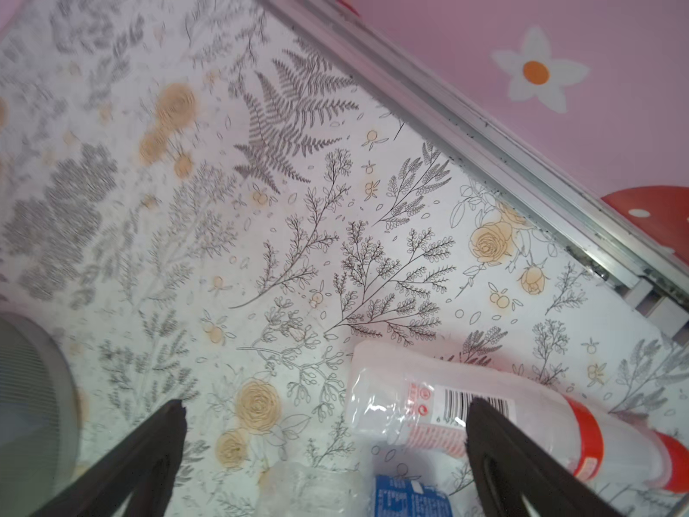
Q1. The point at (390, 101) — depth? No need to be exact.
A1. Roughly 25 centimetres.

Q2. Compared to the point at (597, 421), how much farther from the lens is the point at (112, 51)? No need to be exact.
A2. Roughly 9 centimetres.

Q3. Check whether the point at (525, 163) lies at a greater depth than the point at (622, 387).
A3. Yep.

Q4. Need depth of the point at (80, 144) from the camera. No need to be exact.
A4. Roughly 28 centimetres.

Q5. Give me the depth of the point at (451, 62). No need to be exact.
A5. Roughly 25 centimetres.

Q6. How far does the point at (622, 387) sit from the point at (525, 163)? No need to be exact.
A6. Roughly 17 centimetres.

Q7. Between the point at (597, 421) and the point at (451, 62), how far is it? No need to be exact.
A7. Roughly 27 centimetres.

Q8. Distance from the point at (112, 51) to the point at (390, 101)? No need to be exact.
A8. Roughly 29 centimetres.

